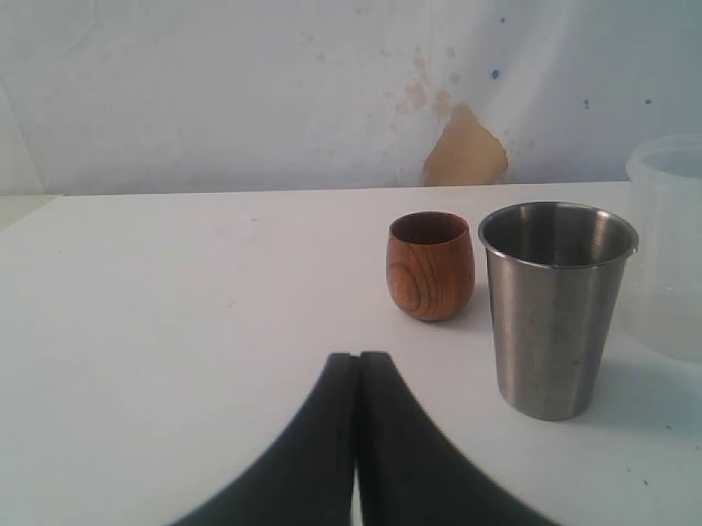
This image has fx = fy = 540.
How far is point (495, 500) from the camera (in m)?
0.066
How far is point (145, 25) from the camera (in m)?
0.698
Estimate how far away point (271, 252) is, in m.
0.596
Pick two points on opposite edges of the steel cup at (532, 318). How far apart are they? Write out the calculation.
Actual size ~ 13.9 cm
Edge pixels: (507, 403), (568, 203)
Size in the image = sqrt((568 - 507)**2 + (403 - 203)**2) = 209 px
